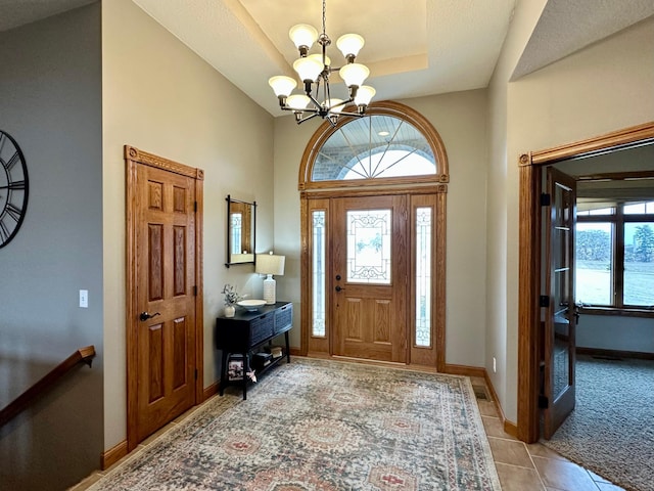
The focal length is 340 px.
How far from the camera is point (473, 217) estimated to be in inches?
154

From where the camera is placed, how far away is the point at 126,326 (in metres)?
2.46

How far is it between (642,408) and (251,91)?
16.7ft

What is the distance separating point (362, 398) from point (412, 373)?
0.92 m

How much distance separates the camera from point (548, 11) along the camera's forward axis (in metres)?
1.89

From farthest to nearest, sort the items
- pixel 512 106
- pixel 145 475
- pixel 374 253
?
pixel 374 253, pixel 512 106, pixel 145 475

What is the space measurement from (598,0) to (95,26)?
305 centimetres

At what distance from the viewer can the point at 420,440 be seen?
8.51 ft

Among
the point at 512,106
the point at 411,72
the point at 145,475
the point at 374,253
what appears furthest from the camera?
the point at 374,253

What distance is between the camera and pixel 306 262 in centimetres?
453

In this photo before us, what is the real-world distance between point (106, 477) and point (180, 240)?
1.74 metres

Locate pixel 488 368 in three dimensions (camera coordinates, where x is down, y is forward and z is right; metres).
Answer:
(1.32, 3.62, 1.74)

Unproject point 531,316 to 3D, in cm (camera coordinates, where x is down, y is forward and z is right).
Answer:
(54, 258, 156)

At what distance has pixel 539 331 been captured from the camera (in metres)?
2.62

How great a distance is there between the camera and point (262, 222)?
4.37m

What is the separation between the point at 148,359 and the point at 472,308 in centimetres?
334

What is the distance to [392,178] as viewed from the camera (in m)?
4.18

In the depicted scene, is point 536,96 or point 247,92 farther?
point 247,92

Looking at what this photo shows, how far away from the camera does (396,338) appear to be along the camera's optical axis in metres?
4.20

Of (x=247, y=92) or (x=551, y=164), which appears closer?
(x=551, y=164)

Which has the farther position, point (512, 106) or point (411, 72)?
point (411, 72)

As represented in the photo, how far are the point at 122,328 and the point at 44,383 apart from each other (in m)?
0.60

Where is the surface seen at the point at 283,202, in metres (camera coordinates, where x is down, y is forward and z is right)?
(-0.60, 4.65, -0.60)
